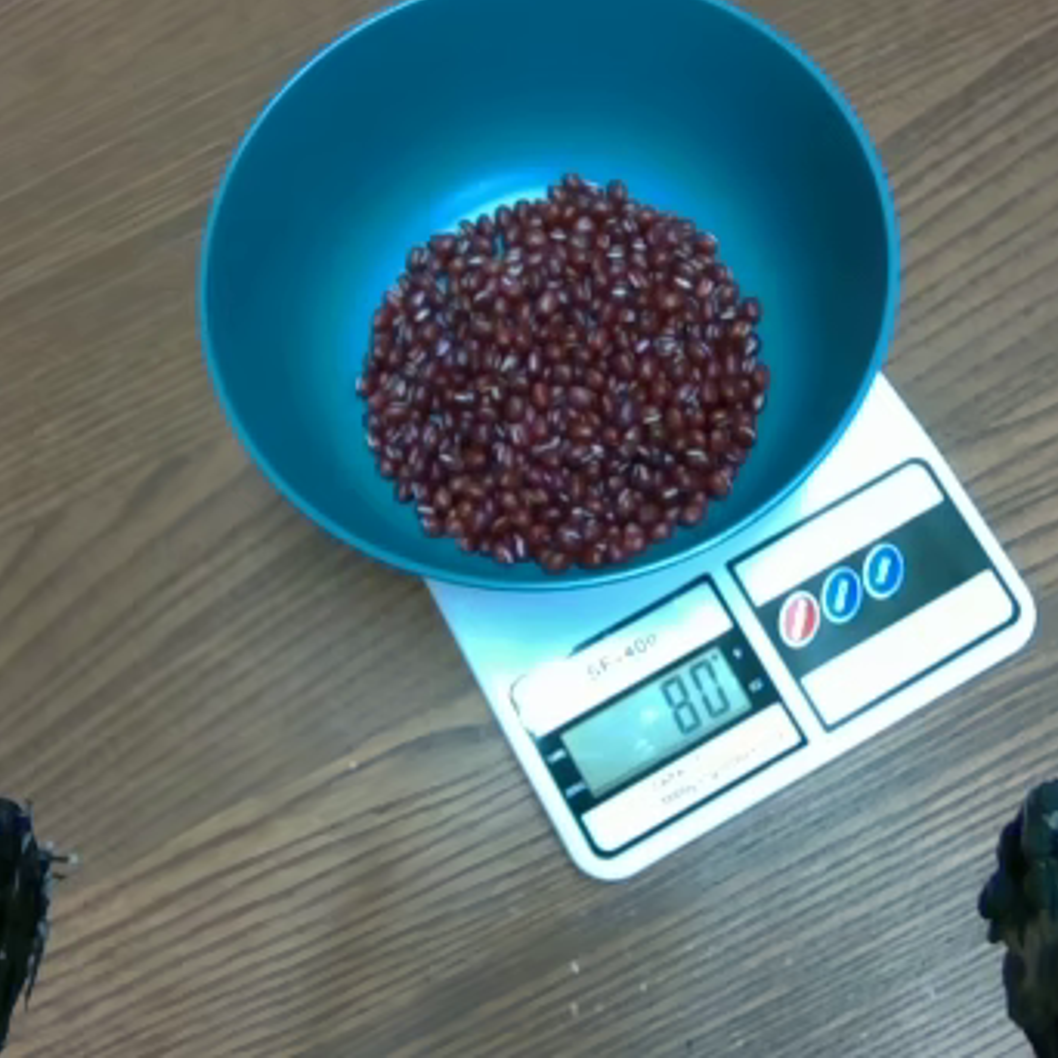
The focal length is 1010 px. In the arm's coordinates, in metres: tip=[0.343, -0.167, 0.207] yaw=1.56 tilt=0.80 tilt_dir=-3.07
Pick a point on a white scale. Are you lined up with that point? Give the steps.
White scale: pixel (685, 685)
Where the gripper would land if lowered vertically: (587, 856)
Error right in the image ≈ 0.029 m
Error up in the image ≈ 0.046 m
Image right, in the arm's axes = (cos(yaw), sin(yaw)) = (cos(1.56), sin(1.56)) = (0.011, 1.000)
Image up, in the arm's axes = (-sin(yaw), cos(yaw)) = (-1.000, 0.011)
Move = error right × image right + error up × image up = 0.029 × (0.011, 1.000) + 0.046 × (-1.000, 0.011) = (-0.046, 0.030) m
New position = tip + move = (0.343, -0.167) + (-0.046, 0.030) = (0.297, -0.137) m
Length of the move = √((-0.046)² + 0.030²) = 0.055 m
Lined up (within 0.02 m)? 0.055 ≥ 0.02, so no
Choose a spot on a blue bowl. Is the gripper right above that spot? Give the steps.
Blue bowl: pixel (539, 72)
Where the gripper would land if lowered vertically: (587, 856)
Error right in the image ≈ -0.009 m
Error up in the image ≈ 0.212 m
Image right, in the arm's axes = (cos(yaw), sin(yaw)) = (cos(1.56), sin(1.56)) = (0.011, 1.000)
Image up, in the arm's axes = (-sin(yaw), cos(yaw)) = (-1.000, 0.011)
Move = error right × image right + error up × image up = -0.009 × (0.011, 1.000) + 0.212 × (-1.000, 0.011) = (-0.212, -0.007) m
New position = tip + move = (0.343, -0.167) + (-0.212, -0.007) = (0.131, -0.174) m
Length of the move = √((-0.212)² + (-0.007)²) = 0.212 m
Lined up (within 0.02 m)? 0.212 ≥ 0.02, so no
